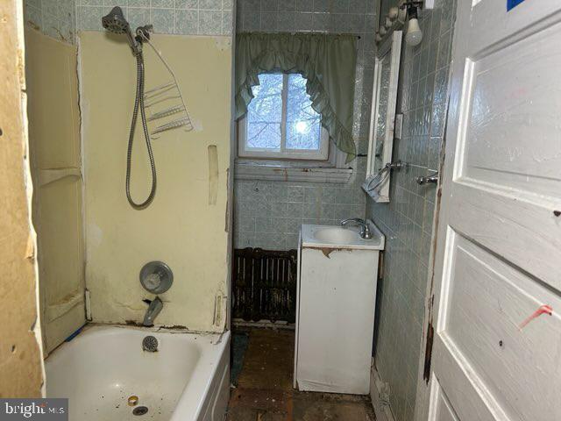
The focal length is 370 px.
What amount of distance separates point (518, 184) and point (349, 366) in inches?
69.7

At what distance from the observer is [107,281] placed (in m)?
1.85

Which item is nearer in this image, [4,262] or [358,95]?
[4,262]

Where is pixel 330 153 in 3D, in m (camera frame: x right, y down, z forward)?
(0.37, -0.42, 2.74)

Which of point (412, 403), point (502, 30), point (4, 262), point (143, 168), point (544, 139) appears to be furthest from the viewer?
point (143, 168)

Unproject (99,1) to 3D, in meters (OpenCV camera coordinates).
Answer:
(-0.81, -0.93, 1.65)

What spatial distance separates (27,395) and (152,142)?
1376 mm

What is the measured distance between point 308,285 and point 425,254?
0.83 m

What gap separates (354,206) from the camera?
2.70 meters

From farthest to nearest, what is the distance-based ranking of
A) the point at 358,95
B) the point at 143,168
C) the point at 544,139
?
1. the point at 358,95
2. the point at 143,168
3. the point at 544,139

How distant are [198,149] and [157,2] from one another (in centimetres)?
66

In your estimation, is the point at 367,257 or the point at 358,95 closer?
the point at 367,257

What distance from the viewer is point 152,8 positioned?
64.2 inches

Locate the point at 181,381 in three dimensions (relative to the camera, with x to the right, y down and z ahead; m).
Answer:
(-0.47, 0.81, 1.74)

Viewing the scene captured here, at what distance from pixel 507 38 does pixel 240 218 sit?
224cm

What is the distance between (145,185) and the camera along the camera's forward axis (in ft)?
5.79

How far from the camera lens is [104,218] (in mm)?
1806

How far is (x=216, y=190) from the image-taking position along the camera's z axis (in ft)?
5.74

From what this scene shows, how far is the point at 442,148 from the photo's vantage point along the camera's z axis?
3.44 feet

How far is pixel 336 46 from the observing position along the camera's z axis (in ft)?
8.13

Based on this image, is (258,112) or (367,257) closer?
(367,257)

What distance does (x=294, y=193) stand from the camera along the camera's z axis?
272cm

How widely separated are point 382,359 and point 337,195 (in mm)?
1169
